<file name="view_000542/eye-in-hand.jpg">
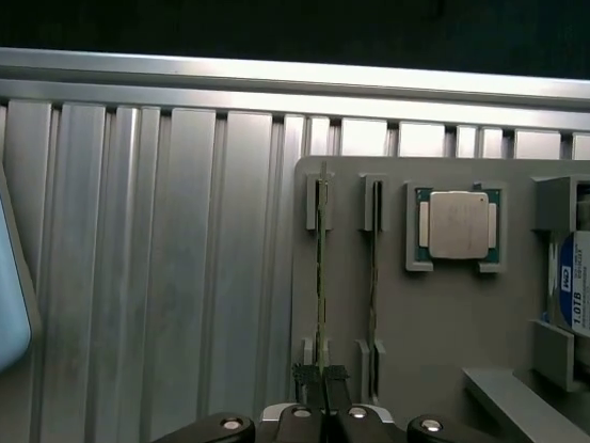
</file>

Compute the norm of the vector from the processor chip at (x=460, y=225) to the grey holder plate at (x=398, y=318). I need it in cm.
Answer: approx. 7.3 centimetres
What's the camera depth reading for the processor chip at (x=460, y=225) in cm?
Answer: approx. 26.5 centimetres
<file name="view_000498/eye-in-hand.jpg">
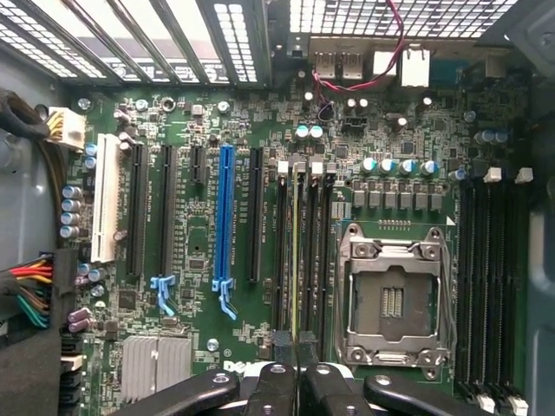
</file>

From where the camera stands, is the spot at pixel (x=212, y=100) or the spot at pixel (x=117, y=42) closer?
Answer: the spot at pixel (x=117, y=42)
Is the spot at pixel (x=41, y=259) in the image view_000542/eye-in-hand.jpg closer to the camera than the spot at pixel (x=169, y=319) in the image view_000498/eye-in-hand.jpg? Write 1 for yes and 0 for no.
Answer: 0
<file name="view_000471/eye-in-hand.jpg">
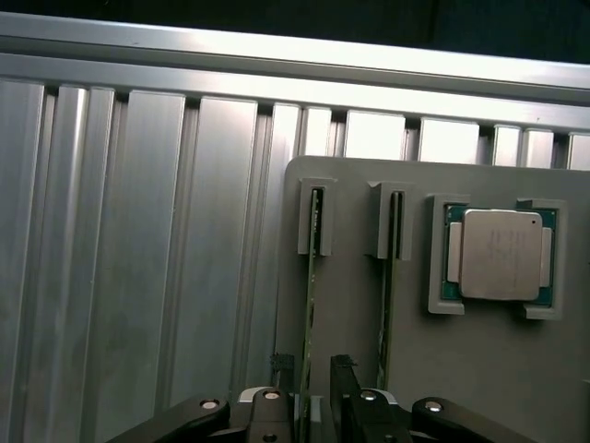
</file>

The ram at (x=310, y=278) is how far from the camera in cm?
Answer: approx. 16.5 centimetres
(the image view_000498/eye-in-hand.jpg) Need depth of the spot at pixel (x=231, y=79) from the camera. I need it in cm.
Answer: approx. 22.5 centimetres
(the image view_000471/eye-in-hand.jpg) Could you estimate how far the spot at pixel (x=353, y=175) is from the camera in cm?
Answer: approx. 18.8 centimetres
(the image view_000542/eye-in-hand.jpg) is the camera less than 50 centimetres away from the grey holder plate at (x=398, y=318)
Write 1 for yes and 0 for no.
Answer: 1
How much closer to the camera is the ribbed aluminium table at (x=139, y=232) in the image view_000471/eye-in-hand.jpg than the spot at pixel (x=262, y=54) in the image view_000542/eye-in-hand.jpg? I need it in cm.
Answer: 93.0 centimetres
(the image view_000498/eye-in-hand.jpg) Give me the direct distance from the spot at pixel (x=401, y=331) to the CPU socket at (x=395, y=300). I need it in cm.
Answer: approx. 2.1 centimetres
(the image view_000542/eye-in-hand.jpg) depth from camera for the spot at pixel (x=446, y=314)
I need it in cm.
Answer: approx. 27.9 centimetres
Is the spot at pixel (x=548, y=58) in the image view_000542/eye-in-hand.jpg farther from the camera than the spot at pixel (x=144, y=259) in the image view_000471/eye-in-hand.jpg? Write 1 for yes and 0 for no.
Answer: 1
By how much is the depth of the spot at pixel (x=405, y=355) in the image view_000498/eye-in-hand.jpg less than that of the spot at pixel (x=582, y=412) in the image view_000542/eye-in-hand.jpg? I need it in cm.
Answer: 5.4 centimetres
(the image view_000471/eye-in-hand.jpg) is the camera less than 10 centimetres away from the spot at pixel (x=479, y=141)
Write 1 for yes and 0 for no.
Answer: 0
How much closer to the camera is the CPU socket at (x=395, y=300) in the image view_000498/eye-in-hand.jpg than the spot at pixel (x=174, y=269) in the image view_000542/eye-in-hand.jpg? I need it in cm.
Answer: 6.4 centimetres
